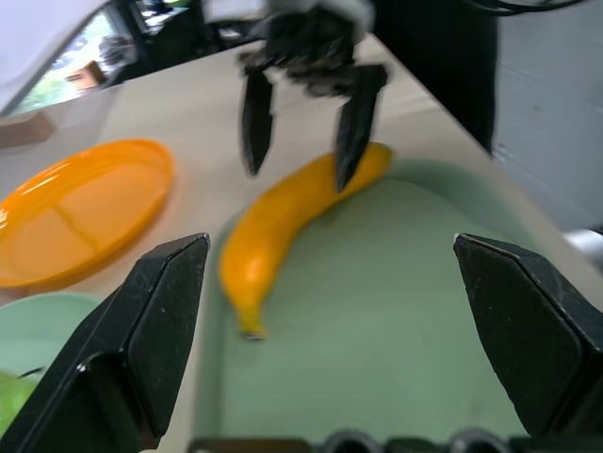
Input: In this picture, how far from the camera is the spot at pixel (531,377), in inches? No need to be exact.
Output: 3 inches, roughly.
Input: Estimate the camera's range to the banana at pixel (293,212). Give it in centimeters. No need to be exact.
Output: Approximately 24 centimeters.
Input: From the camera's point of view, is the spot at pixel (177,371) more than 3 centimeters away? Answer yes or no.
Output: yes
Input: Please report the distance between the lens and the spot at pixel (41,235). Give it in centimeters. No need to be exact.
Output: Estimated at 35 centimeters.
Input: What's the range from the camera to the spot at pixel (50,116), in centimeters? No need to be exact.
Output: About 59 centimeters from the camera.
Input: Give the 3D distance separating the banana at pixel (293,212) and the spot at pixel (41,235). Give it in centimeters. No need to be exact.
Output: About 26 centimeters, straight-line.
